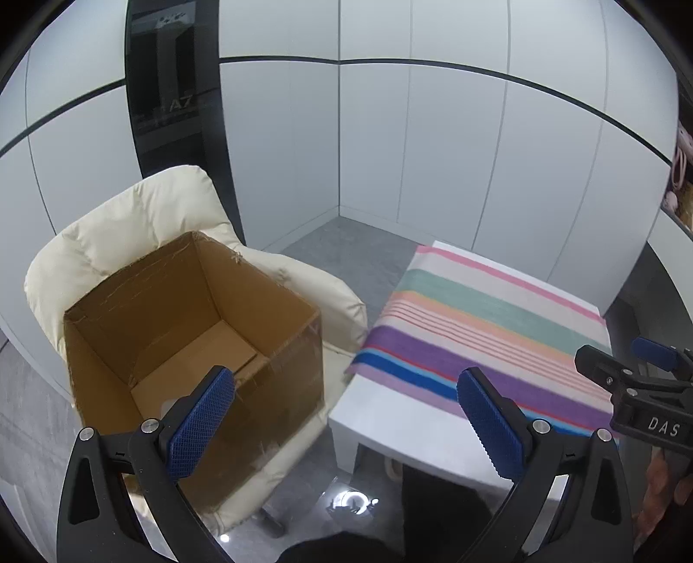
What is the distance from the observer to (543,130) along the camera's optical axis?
0.74 meters

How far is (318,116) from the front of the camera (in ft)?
3.91

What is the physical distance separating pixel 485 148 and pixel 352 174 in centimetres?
80.9

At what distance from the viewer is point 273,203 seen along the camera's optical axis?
1.25m

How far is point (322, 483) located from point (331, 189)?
5.035 feet

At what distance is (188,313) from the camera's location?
17.68 inches

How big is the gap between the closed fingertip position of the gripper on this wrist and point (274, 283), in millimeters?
187

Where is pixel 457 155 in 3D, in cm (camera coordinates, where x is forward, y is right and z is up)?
(108.1, 54.5, 66.1)

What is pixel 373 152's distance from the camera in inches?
52.85

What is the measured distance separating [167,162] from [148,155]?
8.4 centimetres

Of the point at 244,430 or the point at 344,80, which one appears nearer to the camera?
the point at 244,430

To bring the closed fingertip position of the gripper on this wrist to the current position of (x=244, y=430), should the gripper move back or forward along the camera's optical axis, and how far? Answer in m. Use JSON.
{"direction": "forward", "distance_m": 0.101}

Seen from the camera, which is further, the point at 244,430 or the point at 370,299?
the point at 370,299

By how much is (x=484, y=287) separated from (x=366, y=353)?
32.8cm

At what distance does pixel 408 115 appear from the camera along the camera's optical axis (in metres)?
1.09

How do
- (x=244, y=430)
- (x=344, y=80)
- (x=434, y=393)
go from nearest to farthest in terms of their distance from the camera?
(x=244, y=430)
(x=434, y=393)
(x=344, y=80)

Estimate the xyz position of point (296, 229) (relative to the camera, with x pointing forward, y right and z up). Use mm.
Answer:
(1480, -275, 360)

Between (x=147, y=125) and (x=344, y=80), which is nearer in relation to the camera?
(x=147, y=125)

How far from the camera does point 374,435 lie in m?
0.33

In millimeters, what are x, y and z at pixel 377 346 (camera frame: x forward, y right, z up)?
(437, 55, -91)

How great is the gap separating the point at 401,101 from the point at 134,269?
4.380 ft

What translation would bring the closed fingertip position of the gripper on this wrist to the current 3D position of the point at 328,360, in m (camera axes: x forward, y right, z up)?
(0.345, -0.028, -0.089)

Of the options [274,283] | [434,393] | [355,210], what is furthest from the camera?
[355,210]

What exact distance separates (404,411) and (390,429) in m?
0.04

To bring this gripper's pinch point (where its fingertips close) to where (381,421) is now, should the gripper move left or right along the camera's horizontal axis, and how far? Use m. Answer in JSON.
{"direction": "right", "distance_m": 0.052}

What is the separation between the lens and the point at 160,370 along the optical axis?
41.1 centimetres

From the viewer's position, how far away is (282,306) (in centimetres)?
30.9
